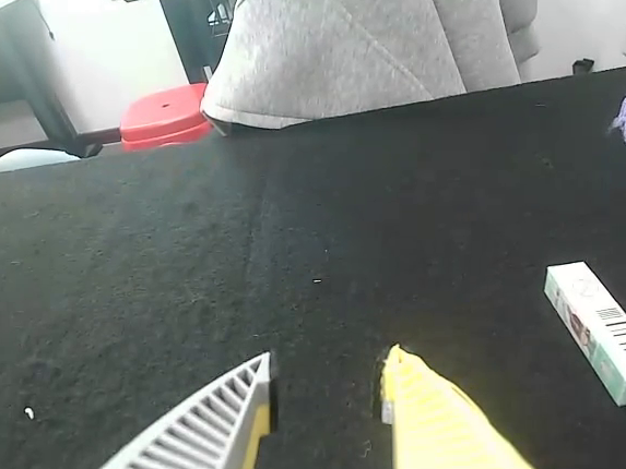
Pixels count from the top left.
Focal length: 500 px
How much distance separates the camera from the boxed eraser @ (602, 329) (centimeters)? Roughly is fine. 20
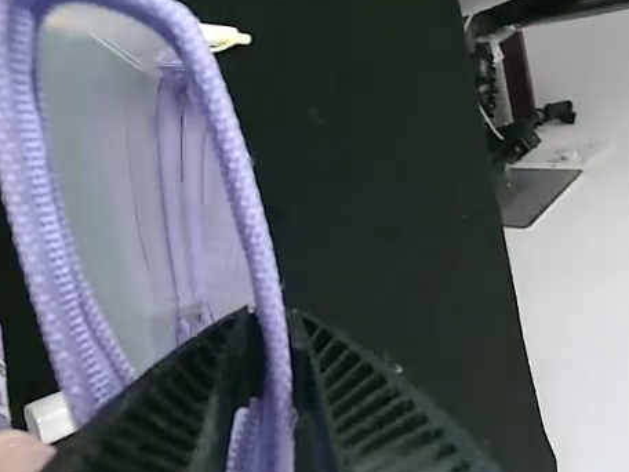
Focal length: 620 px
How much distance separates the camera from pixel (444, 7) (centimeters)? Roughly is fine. 48
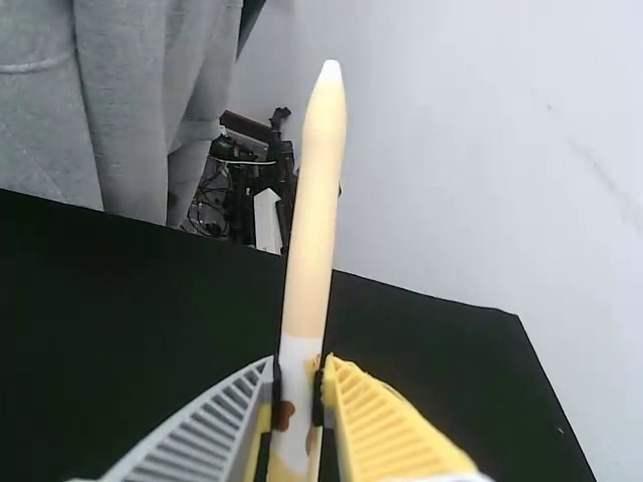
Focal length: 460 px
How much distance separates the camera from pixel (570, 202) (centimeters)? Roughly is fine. 63
